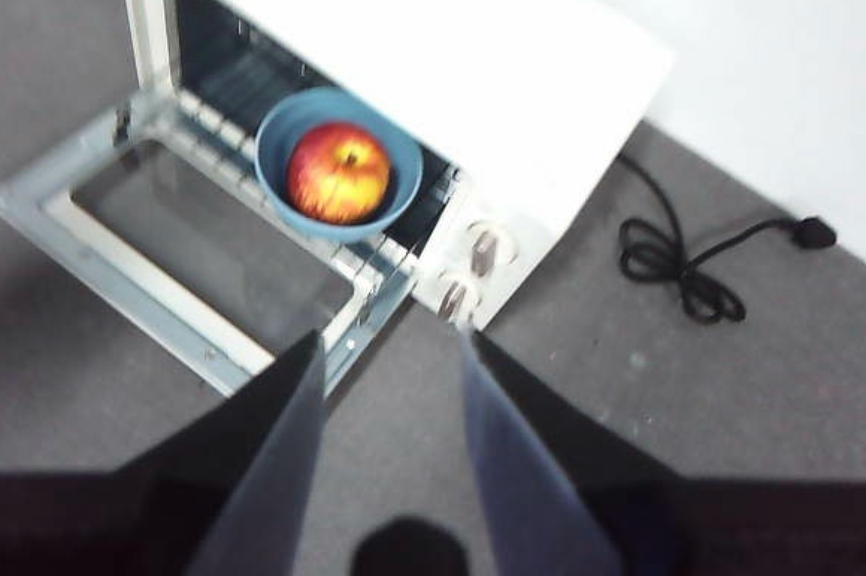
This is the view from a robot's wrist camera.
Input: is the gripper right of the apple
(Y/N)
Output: Y
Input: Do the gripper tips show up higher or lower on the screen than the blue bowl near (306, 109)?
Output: lower
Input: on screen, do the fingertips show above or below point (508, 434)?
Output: above
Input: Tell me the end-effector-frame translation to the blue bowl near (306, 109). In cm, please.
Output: left by 6.7, down by 3.3, forward by 37.1
